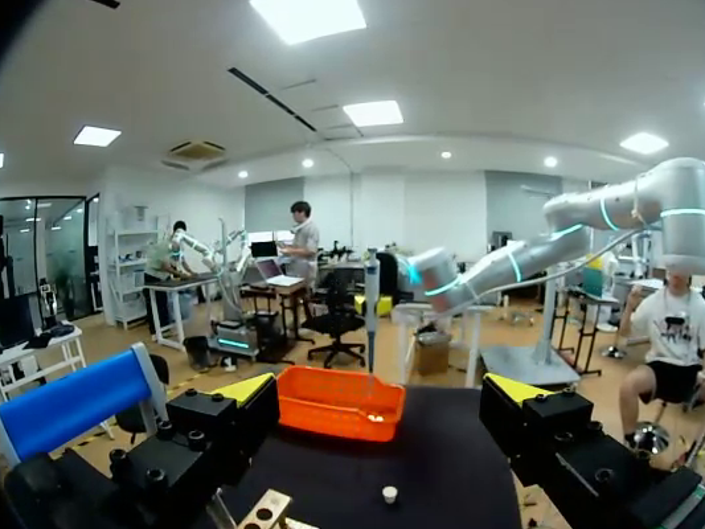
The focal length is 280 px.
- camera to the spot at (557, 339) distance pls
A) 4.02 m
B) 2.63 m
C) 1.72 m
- B
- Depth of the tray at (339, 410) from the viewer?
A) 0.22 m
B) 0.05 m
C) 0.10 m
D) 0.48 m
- D
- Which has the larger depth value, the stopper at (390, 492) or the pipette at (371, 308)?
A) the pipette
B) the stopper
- A
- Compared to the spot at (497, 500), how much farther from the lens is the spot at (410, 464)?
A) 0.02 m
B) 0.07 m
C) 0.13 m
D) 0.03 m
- C
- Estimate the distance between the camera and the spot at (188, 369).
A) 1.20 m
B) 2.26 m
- B
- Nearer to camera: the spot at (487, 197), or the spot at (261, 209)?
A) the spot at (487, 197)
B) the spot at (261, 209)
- A
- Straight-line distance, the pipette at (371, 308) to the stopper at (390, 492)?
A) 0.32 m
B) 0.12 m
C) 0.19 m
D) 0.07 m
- A
